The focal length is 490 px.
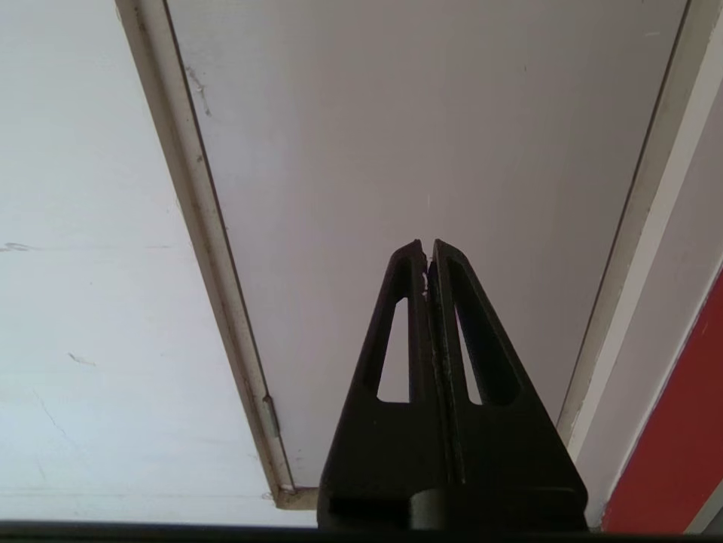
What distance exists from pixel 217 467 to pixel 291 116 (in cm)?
66.8

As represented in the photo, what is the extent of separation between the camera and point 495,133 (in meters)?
0.536

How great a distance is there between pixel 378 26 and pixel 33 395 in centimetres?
76.1

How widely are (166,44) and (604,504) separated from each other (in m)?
1.040

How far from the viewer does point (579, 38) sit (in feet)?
1.563

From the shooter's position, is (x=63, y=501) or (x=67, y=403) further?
(x=63, y=501)

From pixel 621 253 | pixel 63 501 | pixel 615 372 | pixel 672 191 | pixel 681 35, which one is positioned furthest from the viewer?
pixel 63 501

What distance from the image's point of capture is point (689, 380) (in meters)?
0.648

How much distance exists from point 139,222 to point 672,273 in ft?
2.127

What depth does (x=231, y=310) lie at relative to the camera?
705mm

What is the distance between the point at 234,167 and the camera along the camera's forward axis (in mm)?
573

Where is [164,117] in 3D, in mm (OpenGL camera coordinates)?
(-209, 163, -530)

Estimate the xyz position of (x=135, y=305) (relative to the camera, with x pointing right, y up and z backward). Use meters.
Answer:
(-0.304, -0.045, -0.670)

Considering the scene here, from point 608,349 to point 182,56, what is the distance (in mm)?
663

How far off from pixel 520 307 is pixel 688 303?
0.694ft

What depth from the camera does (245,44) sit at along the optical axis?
493 mm

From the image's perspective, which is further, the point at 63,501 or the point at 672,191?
the point at 63,501

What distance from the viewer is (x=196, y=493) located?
3.164 ft

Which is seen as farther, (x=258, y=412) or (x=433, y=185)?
(x=258, y=412)

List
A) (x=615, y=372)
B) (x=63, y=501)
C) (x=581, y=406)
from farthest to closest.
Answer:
1. (x=63, y=501)
2. (x=581, y=406)
3. (x=615, y=372)

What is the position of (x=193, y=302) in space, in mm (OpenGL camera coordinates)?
(-225, -42, -663)

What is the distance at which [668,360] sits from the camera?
683 millimetres

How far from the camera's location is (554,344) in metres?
0.725
